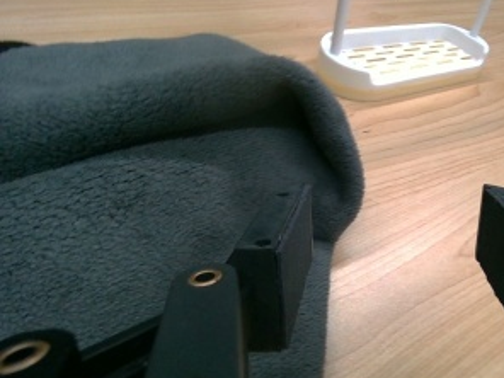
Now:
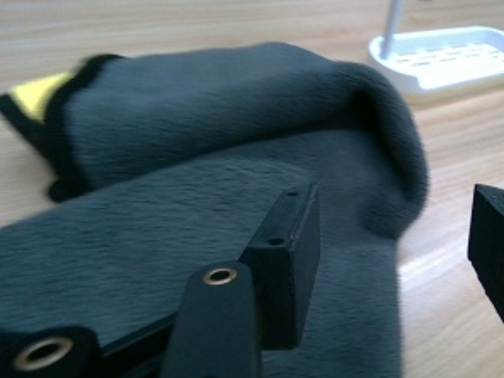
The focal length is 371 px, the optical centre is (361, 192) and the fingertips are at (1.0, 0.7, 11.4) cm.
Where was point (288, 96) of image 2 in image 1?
[199, 91]
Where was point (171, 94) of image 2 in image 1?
[68, 87]
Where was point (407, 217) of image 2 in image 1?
[342, 219]
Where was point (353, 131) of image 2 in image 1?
[280, 129]
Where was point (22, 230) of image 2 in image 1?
out of view
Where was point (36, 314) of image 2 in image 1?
out of view
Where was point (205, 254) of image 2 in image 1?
[93, 264]
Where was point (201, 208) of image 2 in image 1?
[92, 214]
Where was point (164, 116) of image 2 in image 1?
[52, 111]
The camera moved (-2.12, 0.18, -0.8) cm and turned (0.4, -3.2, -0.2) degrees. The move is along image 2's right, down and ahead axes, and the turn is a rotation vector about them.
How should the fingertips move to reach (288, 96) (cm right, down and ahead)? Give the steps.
In image 1: (199, 91)
Lens distortion: small
Corrected for the turn = (199, 91) rotated by (-0.4, 3.2, 0.2) degrees = (224, 95)
Shift in x = 224 - 288 = -64 px
Pixels from centre = 224 - 361 = -137 px
Depth = (focal length · move right - pixels from centre · move ahead) / shift = (371 · (-2.12) - (-137) · (-0.8)) / (-64) = (-786.52 - 109.6) / (-64) = -896.12 / (-64) = 14.0 cm
Right of the camera = (x - centre x) · depth / focal length = (288 - 361) · 14.0 / 371 = -2.8 cm
Down from the camera = (y - centre y) · depth / focal length = (96 - 192) · 14.0 / 371 = -3.6 cm
Offset = (right, down, depth) - fingertips = (-2.8, -3.6, 14.0) - (1.0, 0.7, 11.4) = (-3.8, -4.3, 2.6) cm
If I closed now, would that point be between the fingertips? no
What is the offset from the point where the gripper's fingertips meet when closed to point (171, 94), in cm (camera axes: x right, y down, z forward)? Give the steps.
In image 1: (68, 87)
Lens distortion: small
Corrected for the turn = (68, 87) rotated by (-0.4, 3.2, 0.2) degrees = (101, 93)
Shift in x = 101 - 171 = -70 px
Pixels from centre = 101 - 361 = -260 px
Depth = (focal length · move right - pixels from centre · move ahead) / shift = (371 · (-2.12) - (-260) · (-0.8)) / (-70) = (-786.52 - 208) / (-70) = -994.52 / (-70) = 14.2 cm
Right of the camera = (x - centre x) · depth / focal length = (171 - 361) · 14.2 / 371 = -7.3 cm
Down from the camera = (y - centre y) · depth / focal length = (94 - 192) · 14.2 / 371 = -3.8 cm
Offset = (right, down, depth) - fingertips = (-7.3, -3.8, 14.2) - (1.0, 0.7, 11.4) = (-8.3, -4.5, 2.8) cm
If I closed now, would that point be between the fingertips? no
